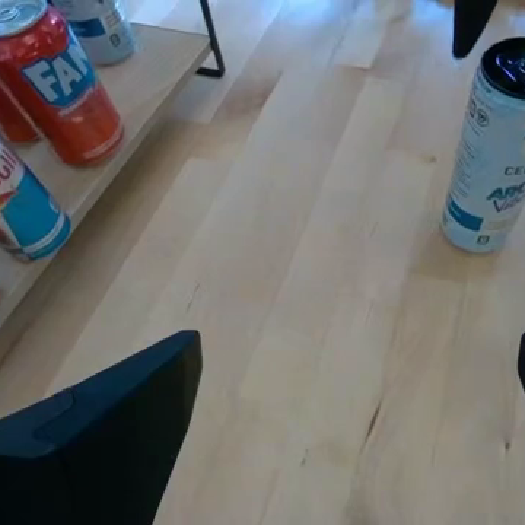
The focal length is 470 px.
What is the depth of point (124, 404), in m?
0.073
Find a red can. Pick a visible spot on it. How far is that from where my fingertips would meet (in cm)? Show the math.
Where the fingertips would meet: pixel (358, 350), depth ≈ 11.0 cm
Red can: pixel (26, 44), depth ≈ 31.4 cm
Ahead = object depth − fingertip depth = 31.4 − 11.0 = 20.4 cm
Right of the fingertips ≈ -20.3 cm
Down from the fingertips ≈ -16.9 cm
Distance = √(ahead² + right² + down²) = √(20.4² + (-20.3)² + (-16.9)²) = 33.4 cm
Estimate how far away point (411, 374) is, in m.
0.338
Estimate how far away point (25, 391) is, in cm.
35.3
